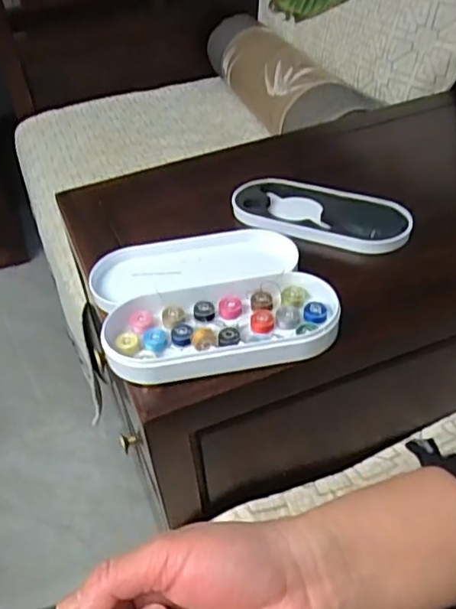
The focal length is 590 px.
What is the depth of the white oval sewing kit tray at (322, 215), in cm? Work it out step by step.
Edges: (231, 197), (412, 233)
True span ≈ 19.0 cm
Apparent span = √((412 - 231)² + (233 - 197)²) = 185 px
Depth = focal length · true span / apparent span = 590 · 19.0 / 185 = 60.6 cm
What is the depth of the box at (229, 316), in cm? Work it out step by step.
Edges: (99, 335), (338, 295)
True span ≈ 21.3 cm
Apparent span = √((338 - 99)² + (335 - 295)²) = 242 px
Depth = focal length · true span / apparent span = 590 · 21.3 / 242 = 51.9 cm
